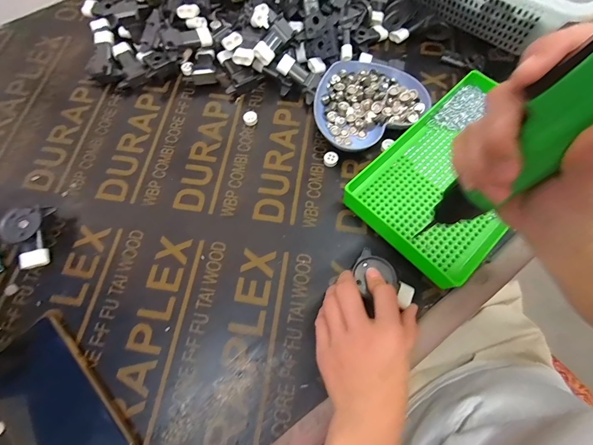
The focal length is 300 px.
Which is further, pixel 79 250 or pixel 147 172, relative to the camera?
pixel 147 172

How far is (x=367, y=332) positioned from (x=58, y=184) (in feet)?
1.317

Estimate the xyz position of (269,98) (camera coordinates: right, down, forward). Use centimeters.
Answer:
(-3.8, -17.5, 41.6)

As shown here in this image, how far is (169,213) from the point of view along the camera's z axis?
0.352 m

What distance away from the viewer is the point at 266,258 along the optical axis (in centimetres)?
33.1

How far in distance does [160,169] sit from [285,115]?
0.177 meters

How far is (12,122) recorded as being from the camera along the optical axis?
40.5 cm

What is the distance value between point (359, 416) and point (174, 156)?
13.64 inches

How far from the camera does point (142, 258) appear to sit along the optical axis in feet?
1.093

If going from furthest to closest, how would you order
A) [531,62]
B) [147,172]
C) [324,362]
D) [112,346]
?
[147,172]
[112,346]
[324,362]
[531,62]

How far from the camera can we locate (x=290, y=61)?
1.292 feet

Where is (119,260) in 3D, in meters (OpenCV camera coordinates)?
(-0.198, 0.042, 0.331)

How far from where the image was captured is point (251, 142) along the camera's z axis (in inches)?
15.26

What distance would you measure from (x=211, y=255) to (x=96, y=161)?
8.06 inches

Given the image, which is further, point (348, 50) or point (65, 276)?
point (348, 50)

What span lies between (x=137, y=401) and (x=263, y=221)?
215 millimetres

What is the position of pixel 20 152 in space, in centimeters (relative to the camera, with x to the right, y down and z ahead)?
(-36.3, -9.2, 38.8)

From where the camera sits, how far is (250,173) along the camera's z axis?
0.370 m

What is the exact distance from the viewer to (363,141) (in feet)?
1.249

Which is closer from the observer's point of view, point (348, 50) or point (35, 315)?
point (35, 315)

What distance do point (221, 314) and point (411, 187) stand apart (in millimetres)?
255

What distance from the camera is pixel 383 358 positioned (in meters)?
0.233

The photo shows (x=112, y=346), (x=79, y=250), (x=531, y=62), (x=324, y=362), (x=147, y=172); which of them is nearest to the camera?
(x=531, y=62)
